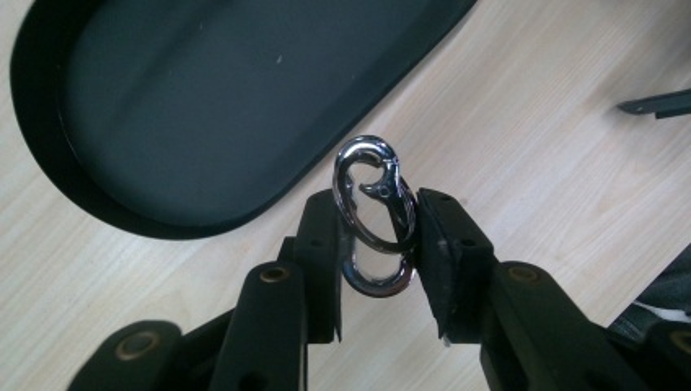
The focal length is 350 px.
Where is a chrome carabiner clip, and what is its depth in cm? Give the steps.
Position in the image: (367, 150)
Edges: (366, 135), (387, 295)
Size in the image = sqrt((387 - 366)^2 + (295 - 135)^2) = 161 px
Actual size ≈ 4.3 cm
Distance from the camera = focal length * actual size / size in the image = 350 * 4.3 / 161 = 9.3 cm
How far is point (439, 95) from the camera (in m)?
0.227
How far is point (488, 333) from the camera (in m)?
0.074
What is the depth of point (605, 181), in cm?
24.5
